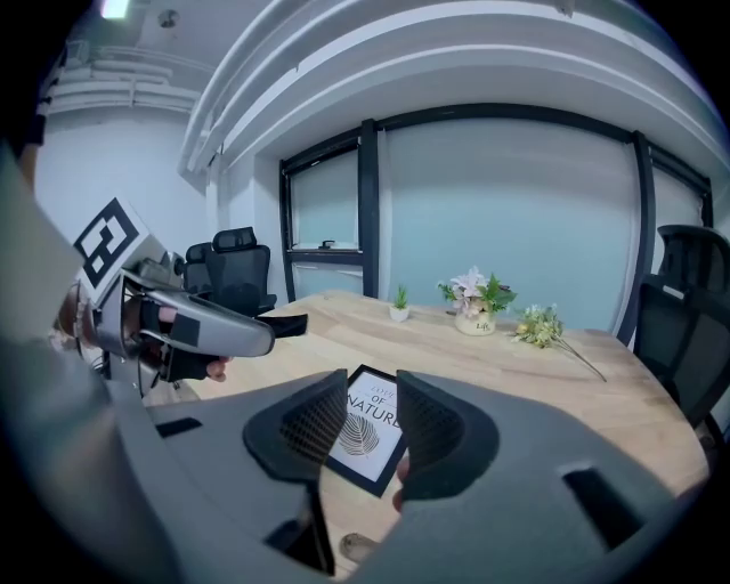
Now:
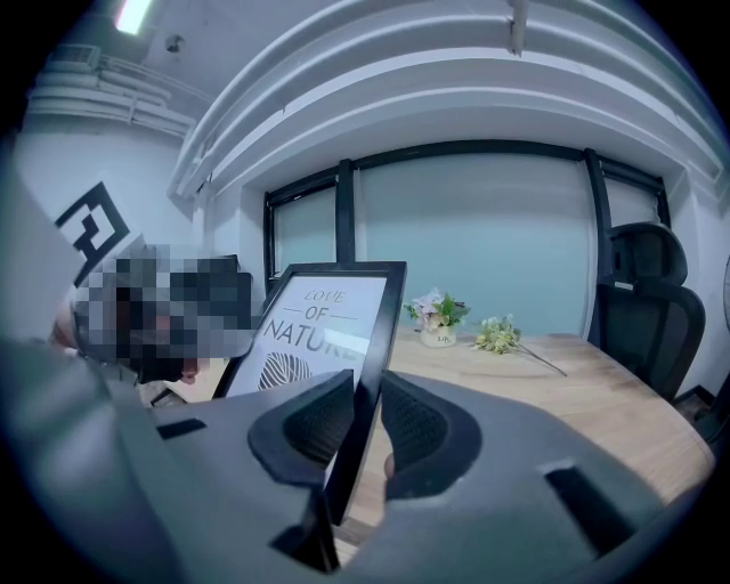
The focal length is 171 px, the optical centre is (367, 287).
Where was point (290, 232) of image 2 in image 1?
[308, 201]
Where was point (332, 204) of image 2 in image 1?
[354, 170]
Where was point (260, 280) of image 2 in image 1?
[278, 252]
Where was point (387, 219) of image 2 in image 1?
[416, 186]
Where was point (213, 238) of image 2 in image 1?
[228, 211]
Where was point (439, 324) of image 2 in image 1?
[481, 310]
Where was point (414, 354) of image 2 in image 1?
[448, 341]
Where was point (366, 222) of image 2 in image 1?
[392, 190]
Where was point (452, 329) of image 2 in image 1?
[493, 315]
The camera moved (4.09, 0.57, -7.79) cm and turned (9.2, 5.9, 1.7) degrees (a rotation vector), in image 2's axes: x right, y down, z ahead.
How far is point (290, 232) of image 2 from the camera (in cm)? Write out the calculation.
In image 1: (308, 201)
Lens distortion: too large to triangulate
Depth by eye ≈ 145.5 cm
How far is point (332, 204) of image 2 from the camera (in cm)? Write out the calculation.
In image 1: (354, 170)
Lens distortion: too large to triangulate
Depth by eye ≈ 121.9 cm
